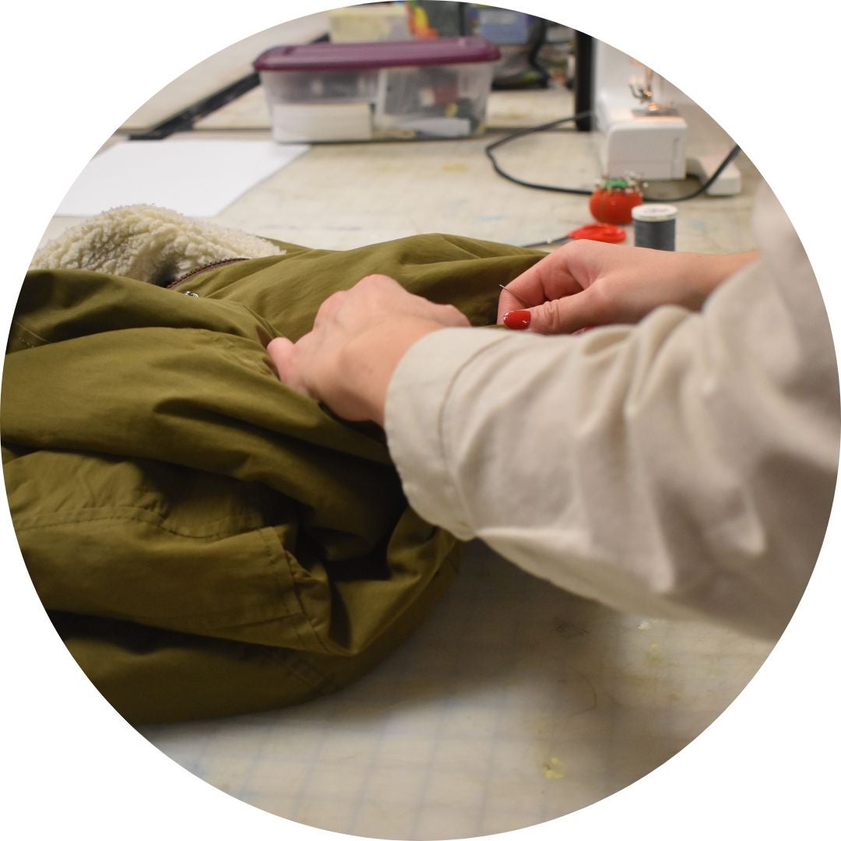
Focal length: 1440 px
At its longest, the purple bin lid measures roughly 0.31 m.
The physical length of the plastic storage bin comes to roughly 0.29 m.
